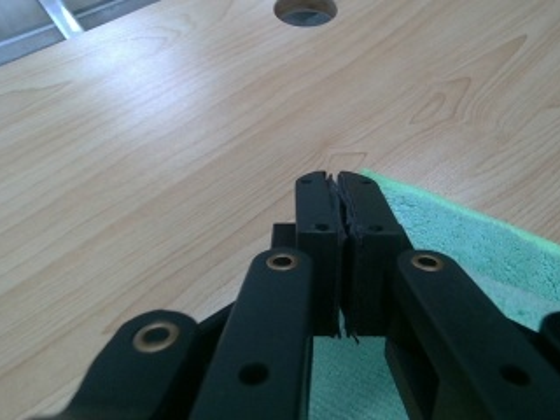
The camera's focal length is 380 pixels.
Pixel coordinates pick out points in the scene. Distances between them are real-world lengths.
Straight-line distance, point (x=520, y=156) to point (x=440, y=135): 4.6cm.
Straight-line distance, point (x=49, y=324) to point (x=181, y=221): 7.2cm.
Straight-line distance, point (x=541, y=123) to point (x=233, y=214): 19.2cm.
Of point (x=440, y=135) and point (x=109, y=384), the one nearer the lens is point (x=109, y=384).
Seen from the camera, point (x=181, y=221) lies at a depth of 19.7cm.
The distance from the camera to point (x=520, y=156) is 20.6cm.
